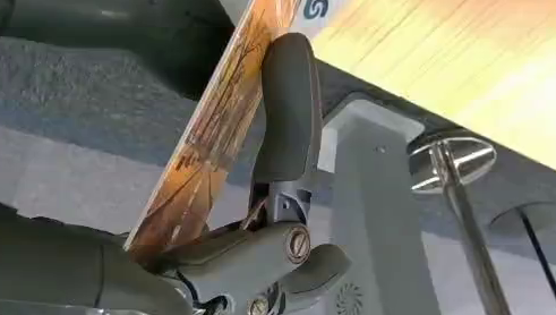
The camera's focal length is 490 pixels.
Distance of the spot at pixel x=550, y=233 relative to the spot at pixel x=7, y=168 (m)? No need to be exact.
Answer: 2.2 m
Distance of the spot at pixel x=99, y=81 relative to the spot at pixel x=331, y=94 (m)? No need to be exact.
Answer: 0.6 m
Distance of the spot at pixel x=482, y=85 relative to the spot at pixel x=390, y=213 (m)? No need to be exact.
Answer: 1.1 m
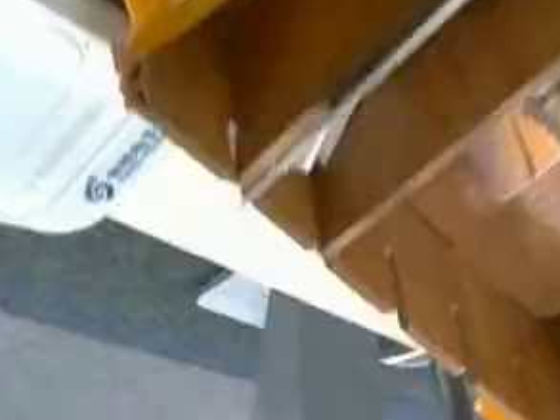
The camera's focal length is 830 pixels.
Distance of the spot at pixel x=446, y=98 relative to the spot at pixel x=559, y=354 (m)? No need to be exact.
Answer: 0.1 m
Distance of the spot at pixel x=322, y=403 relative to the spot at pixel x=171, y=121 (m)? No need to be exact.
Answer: 1.2 m
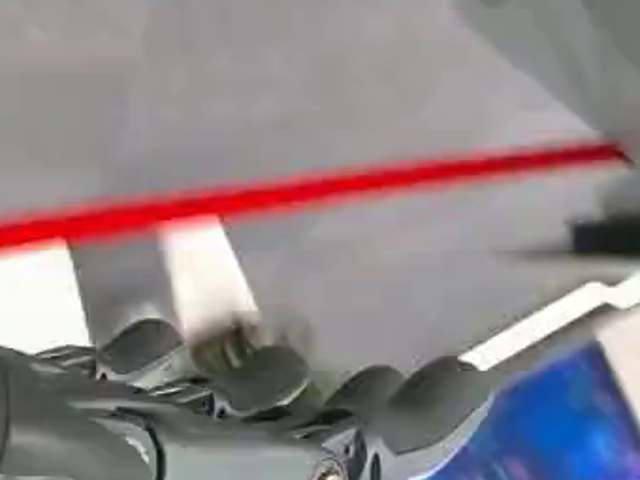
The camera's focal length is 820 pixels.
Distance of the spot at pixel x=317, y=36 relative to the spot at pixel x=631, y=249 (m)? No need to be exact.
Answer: 1.4 m
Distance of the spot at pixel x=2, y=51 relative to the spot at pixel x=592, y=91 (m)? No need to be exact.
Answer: 1.3 m
